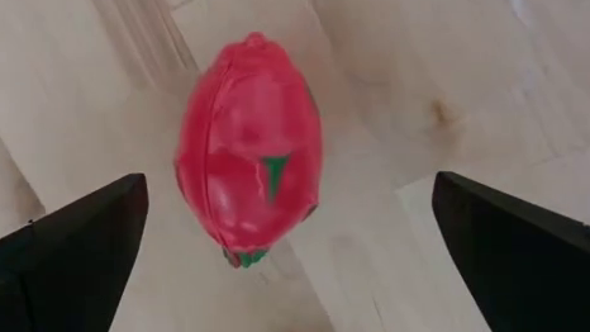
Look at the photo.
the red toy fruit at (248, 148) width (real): 5.0 cm.
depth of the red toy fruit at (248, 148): 11.2 cm.
